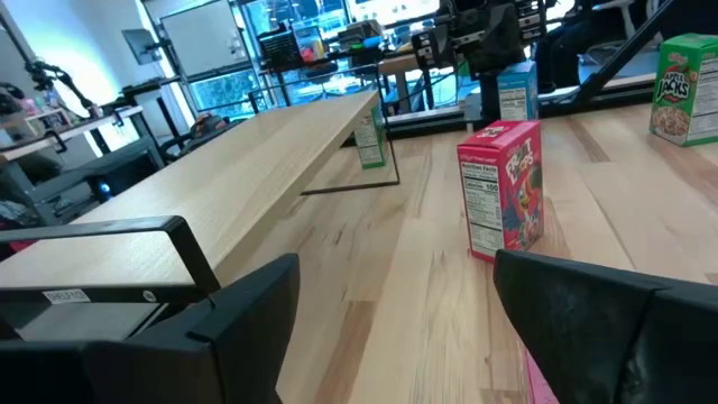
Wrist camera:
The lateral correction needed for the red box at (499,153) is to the right.
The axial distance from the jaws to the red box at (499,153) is 19 centimetres.
